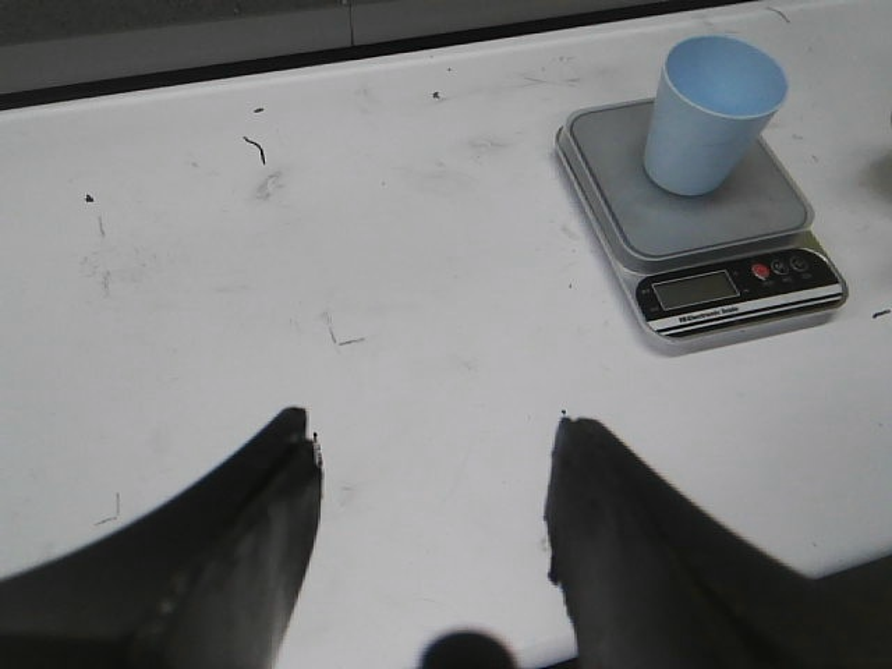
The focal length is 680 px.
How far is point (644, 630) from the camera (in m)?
0.083
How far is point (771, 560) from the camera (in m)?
0.076
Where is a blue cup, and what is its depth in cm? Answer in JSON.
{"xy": [722, 87], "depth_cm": 45.2}
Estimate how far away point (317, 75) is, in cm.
58.8
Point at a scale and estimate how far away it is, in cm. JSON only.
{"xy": [726, 265], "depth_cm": 46.4}
